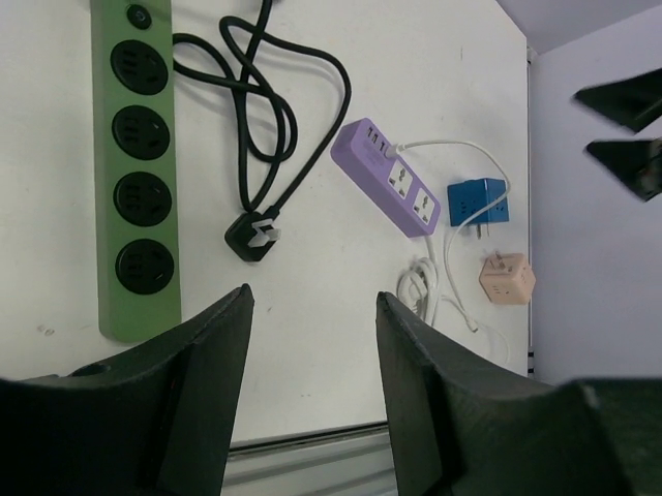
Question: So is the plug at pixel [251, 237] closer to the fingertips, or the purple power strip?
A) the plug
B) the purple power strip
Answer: A) the plug

